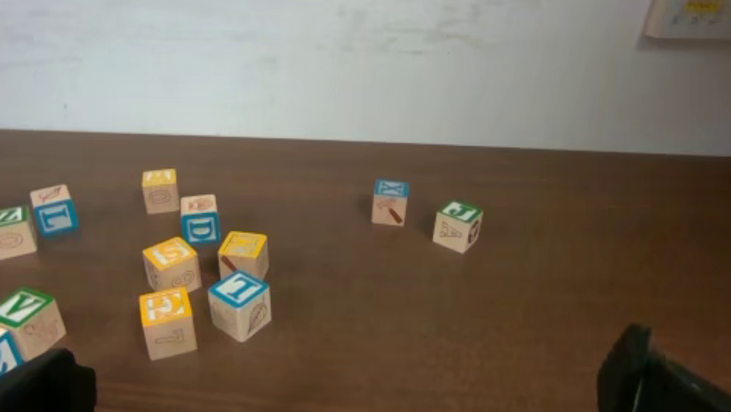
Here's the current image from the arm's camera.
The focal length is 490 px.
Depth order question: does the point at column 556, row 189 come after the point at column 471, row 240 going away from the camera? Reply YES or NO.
YES
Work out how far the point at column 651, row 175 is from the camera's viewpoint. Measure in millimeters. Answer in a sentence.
It's roughly 596 millimetres from the lens.
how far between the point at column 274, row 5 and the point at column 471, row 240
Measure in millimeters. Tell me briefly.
Looks like 337 millimetres.
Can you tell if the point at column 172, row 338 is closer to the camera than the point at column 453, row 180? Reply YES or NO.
YES
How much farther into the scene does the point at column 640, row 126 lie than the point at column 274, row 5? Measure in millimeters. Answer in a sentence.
The gap is 96 millimetres.
